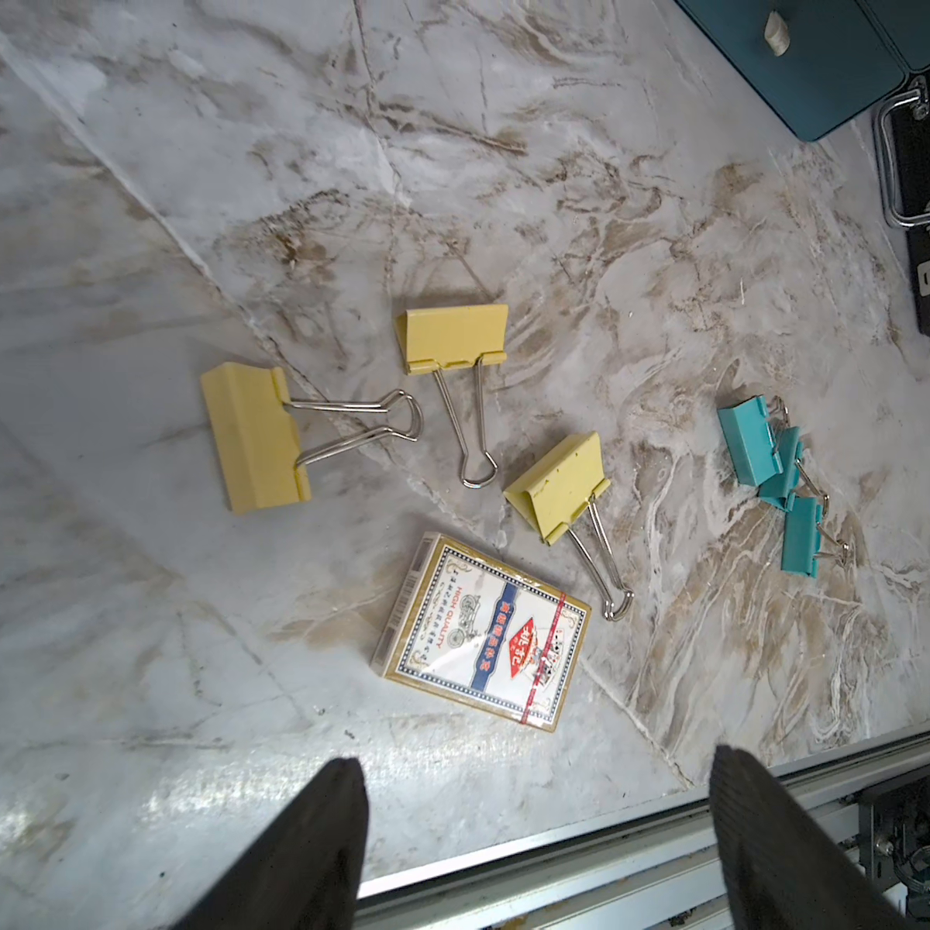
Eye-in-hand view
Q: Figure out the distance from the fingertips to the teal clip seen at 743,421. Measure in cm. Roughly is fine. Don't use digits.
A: Twenty-eight centimetres.
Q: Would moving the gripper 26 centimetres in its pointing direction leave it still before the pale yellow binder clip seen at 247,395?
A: No.
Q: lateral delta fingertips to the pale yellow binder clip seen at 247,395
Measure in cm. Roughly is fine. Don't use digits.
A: Eleven centimetres left.
